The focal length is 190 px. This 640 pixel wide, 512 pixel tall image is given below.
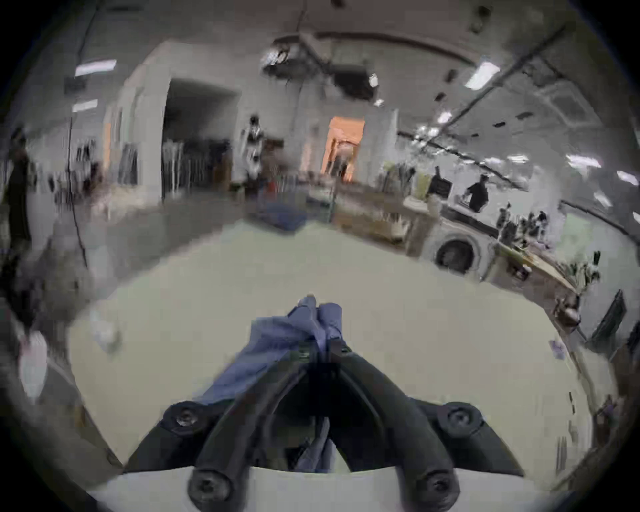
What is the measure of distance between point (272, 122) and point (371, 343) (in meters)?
6.102

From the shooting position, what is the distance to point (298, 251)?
28.82 inches

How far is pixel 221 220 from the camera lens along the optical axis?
2.404 meters

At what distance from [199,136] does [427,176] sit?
27.070 ft

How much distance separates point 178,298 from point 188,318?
0.079m

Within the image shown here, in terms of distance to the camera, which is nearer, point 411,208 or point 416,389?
point 416,389

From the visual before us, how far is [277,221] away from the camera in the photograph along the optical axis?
2.864ft

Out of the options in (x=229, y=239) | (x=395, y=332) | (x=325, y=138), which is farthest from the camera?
(x=325, y=138)

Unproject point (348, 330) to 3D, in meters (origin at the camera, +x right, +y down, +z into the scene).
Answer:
(0.071, 0.187, 0.453)

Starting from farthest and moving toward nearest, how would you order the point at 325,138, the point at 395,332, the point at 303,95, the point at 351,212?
the point at 325,138 → the point at 303,95 → the point at 351,212 → the point at 395,332

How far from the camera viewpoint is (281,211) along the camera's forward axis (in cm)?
101.2

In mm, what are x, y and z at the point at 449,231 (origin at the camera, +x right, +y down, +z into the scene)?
(992, -196, 1243)

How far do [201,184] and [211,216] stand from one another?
90.41 inches

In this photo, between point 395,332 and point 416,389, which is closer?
point 416,389

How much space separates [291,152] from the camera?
5.521 m

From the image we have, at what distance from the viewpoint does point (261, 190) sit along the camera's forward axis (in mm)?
3498

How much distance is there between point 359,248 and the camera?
0.891 metres

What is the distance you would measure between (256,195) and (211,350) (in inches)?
139.90

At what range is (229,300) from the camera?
456 mm

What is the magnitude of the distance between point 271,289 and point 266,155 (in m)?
4.875

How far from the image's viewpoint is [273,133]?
484.8 centimetres

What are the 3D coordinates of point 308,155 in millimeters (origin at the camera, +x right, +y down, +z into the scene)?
(-393, -3344, 5689)
